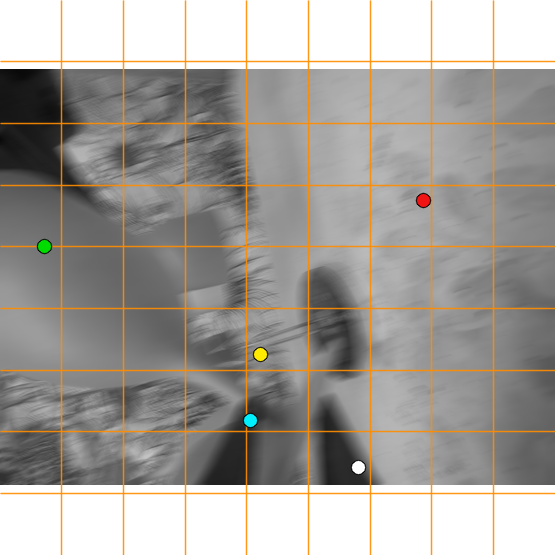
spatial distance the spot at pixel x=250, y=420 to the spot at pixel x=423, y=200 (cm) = 19.9
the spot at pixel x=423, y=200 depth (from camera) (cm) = 19.4
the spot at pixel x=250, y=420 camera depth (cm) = 7.9
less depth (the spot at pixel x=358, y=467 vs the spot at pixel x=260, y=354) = spot at pixel x=358, y=467
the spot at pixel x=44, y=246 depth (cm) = 9.6
